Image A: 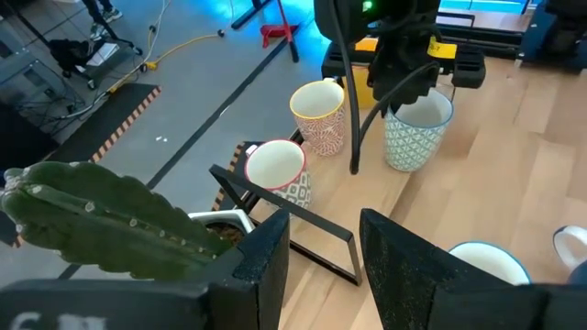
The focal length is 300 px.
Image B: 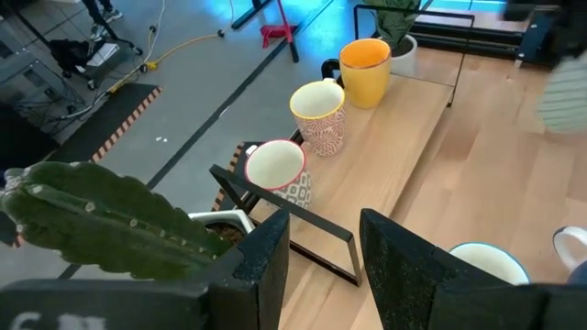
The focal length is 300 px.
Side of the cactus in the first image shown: left.
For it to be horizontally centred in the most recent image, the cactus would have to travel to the right.
